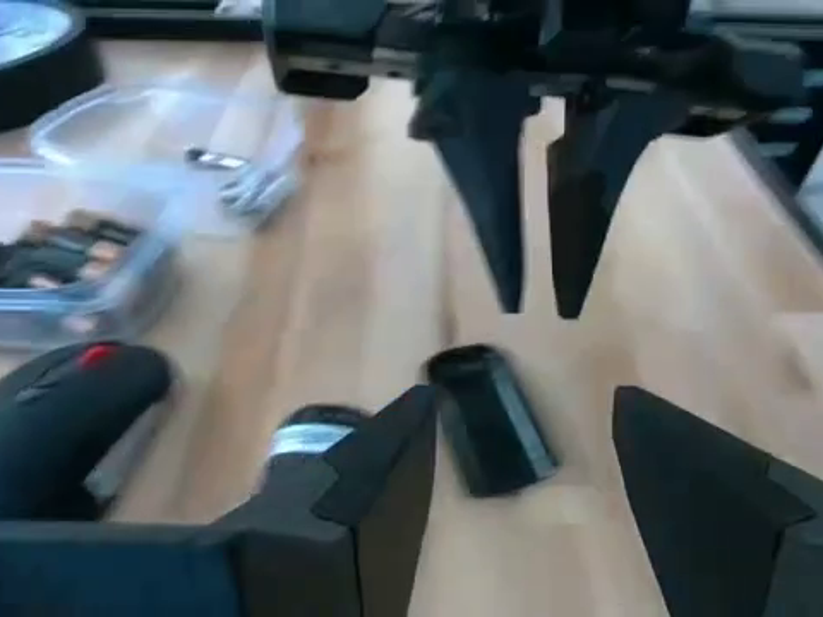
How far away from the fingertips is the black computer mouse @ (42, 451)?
191 millimeters
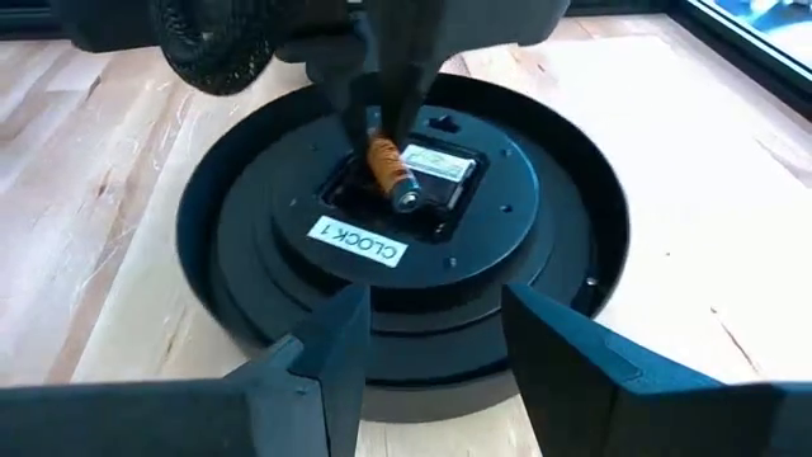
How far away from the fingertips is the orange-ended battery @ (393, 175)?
78 millimeters
